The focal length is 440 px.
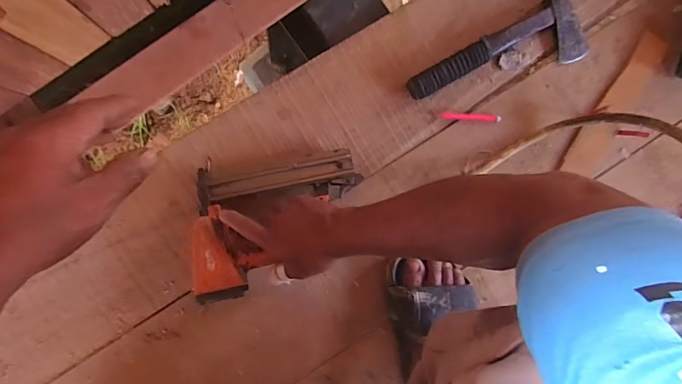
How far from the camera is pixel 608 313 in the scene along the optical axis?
0.686ft

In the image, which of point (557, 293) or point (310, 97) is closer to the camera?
point (557, 293)

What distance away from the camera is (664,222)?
0.832 ft

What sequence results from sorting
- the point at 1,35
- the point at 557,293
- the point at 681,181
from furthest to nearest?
the point at 681,181 > the point at 1,35 > the point at 557,293

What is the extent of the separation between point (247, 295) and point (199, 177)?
17.7cm

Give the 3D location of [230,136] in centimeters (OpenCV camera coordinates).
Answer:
(-15.3, -7.7, 60.8)

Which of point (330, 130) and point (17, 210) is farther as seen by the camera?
point (330, 130)

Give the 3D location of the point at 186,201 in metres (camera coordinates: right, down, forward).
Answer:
(-0.212, 0.013, 0.600)

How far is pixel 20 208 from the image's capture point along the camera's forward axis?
259 millimetres

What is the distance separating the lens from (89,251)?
583 mm

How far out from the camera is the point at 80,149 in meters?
0.288

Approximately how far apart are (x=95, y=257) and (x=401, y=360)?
1.468 feet

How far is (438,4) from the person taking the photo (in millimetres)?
651

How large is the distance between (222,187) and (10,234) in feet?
1.122

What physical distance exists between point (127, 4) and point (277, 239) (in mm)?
346

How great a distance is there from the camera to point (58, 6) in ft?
1.510

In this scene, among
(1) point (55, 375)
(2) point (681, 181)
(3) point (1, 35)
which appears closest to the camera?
(3) point (1, 35)

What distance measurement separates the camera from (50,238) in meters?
0.272

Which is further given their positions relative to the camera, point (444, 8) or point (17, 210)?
point (444, 8)

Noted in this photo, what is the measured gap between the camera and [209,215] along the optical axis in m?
0.561

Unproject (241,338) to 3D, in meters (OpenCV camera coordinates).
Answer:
(-0.140, 0.205, 0.615)

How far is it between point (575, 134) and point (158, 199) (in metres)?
0.624

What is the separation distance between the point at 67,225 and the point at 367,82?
17.54 inches
